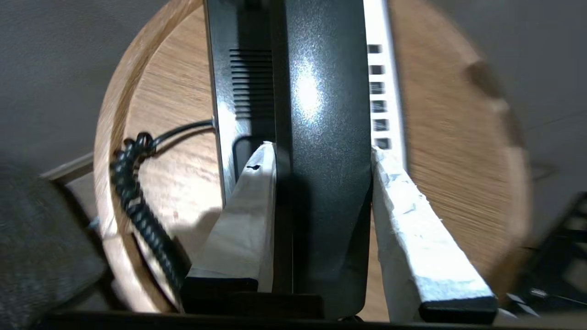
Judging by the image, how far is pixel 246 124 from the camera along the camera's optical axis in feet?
0.525

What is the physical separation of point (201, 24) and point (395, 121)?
0.623 ft

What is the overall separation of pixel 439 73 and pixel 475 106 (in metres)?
0.056

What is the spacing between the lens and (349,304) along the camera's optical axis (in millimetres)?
102

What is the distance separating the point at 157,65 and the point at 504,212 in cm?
37.2

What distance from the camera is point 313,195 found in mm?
90

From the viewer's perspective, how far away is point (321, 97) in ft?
0.292

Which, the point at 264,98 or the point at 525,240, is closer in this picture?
the point at 264,98

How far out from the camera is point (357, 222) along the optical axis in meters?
0.094

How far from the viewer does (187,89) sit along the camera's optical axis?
24.9 centimetres

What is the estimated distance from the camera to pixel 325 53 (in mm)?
89

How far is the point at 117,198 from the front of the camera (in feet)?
0.689

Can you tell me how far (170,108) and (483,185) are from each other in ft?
1.051

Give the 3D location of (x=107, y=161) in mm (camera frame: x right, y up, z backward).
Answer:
(-137, 7, -212)

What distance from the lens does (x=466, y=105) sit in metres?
0.336

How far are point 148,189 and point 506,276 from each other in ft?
1.144

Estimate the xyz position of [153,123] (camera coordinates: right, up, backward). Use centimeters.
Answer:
(-11.4, 3.8, -23.5)

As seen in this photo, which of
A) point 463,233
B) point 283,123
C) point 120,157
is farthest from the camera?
point 463,233

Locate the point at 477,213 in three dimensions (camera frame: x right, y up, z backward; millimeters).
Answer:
(188, -44, -312)

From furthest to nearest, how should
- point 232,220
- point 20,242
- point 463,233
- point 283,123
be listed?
point 20,242, point 463,233, point 283,123, point 232,220

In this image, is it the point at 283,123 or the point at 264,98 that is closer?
the point at 283,123

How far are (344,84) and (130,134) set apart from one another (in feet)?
0.648

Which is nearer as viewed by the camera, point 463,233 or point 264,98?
point 264,98
